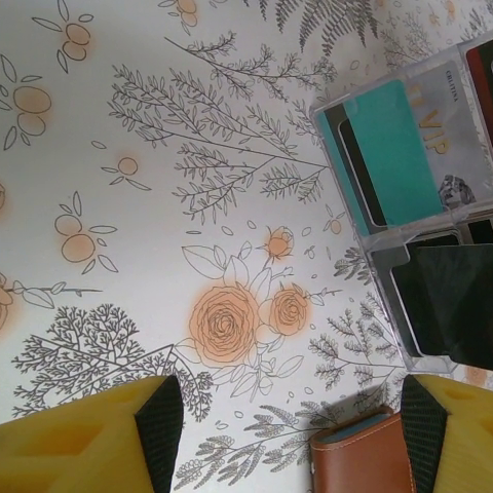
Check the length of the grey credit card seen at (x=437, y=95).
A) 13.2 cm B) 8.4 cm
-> B)
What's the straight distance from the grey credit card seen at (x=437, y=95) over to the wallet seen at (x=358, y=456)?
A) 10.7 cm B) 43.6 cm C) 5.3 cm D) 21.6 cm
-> D)
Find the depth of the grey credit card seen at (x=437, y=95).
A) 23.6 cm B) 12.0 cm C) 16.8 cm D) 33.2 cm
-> A)
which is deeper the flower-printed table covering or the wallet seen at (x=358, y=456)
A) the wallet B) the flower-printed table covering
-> A)
